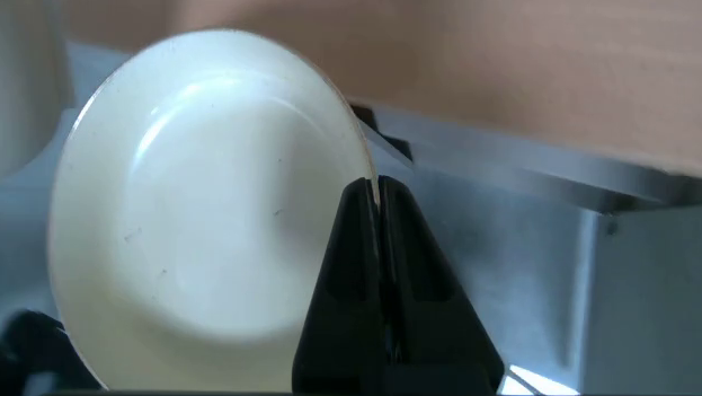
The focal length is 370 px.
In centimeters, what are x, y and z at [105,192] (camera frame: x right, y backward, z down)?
(-11.4, -17.0, -0.3)

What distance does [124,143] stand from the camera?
16.7 centimetres

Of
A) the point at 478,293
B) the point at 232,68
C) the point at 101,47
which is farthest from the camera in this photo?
the point at 478,293

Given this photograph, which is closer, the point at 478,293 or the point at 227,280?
the point at 227,280

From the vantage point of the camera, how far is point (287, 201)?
153 mm

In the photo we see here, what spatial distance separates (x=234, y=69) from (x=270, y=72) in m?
0.017

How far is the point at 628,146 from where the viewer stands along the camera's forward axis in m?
0.176

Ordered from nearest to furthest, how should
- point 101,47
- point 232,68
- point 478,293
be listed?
1. point 232,68
2. point 101,47
3. point 478,293

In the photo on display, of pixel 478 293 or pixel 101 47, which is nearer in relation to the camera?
pixel 101 47

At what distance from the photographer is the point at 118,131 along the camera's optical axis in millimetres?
164

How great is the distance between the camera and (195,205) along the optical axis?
16.5cm

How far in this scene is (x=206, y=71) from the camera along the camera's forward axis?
15.5cm

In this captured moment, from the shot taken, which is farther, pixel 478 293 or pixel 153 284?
pixel 478 293

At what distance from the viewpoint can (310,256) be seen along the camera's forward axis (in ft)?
0.494

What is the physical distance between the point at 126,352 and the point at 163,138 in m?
0.094

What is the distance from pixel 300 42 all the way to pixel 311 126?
0.123m

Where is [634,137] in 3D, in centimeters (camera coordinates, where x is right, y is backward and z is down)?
(13.6, -17.6, -2.9)

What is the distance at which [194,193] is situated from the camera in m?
0.166

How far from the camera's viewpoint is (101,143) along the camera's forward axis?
0.163 meters

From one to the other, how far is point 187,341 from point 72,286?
0.055m

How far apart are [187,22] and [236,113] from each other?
17.1 centimetres

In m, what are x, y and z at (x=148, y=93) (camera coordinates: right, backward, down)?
(-0.088, -0.160, -0.046)
